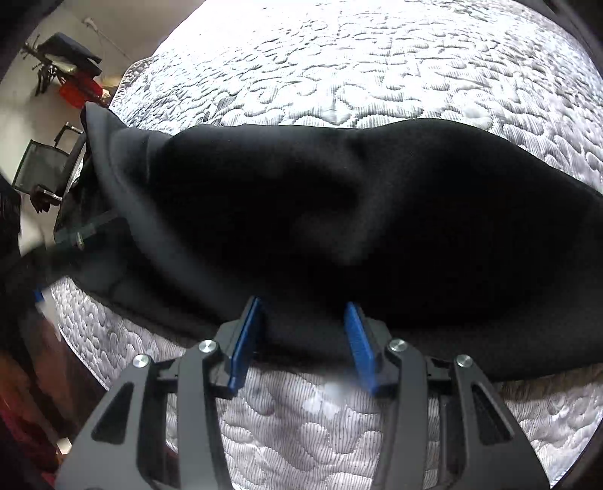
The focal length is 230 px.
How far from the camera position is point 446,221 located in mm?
91

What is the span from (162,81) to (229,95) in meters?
0.267

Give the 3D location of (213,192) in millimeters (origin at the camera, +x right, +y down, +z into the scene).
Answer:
(-52, -33, 125)

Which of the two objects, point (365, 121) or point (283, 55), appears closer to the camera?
point (365, 121)

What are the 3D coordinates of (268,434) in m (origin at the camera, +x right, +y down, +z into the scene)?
(-0.022, 0.116, 0.109)

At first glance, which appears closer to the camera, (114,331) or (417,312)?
(417,312)

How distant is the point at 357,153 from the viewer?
0.107m

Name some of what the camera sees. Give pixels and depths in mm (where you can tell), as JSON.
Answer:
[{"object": "pants", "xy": [339, 211], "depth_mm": 112}, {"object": "quilt", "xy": [339, 57], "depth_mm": 153}, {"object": "mesh chair", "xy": [41, 170]}]

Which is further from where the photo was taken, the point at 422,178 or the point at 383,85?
the point at 383,85

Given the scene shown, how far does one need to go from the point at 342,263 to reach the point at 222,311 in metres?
0.075

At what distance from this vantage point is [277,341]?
11.6cm

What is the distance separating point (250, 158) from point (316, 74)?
114 millimetres

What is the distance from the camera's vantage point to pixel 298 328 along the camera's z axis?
11.6cm

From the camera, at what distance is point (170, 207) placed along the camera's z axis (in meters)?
0.136

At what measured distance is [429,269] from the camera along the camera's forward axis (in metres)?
0.097

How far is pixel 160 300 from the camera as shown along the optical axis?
14.6 cm

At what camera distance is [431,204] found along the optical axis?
92mm

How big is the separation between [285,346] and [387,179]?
98mm
